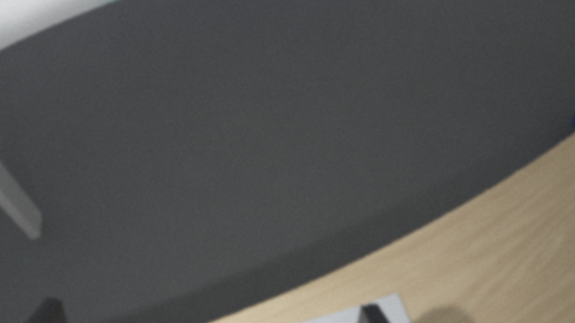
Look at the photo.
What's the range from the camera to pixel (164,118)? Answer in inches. 88.3 inches
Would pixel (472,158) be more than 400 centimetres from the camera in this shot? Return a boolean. false
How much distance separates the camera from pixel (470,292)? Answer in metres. 0.521 metres
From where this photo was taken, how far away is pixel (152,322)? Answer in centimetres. 137.6 centimetres
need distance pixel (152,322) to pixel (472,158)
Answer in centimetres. 169.6 centimetres
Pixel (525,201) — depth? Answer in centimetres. 62.0 centimetres
